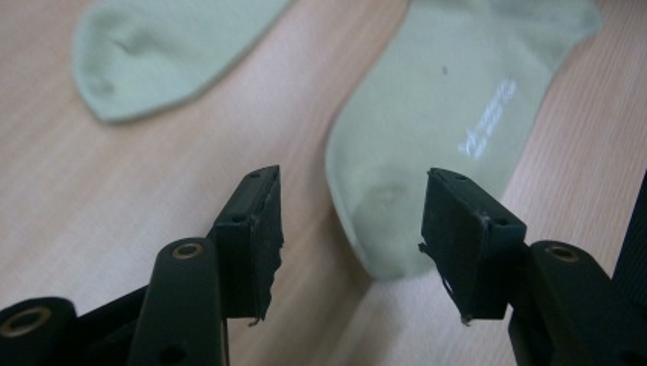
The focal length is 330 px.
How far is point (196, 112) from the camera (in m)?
0.15
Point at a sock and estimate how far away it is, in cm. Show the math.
Location: (438, 112)
Endpoints: (369, 71), (517, 160)
Size in the image = sqrt((517 - 369)**2 + (160 - 71)**2) = 173 px
Real size ~ 7.9 cm
Depth = focal length * real size / size in the image = 330 * 7.9 / 173 = 15.1 cm
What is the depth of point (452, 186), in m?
0.09
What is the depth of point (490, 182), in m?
0.14
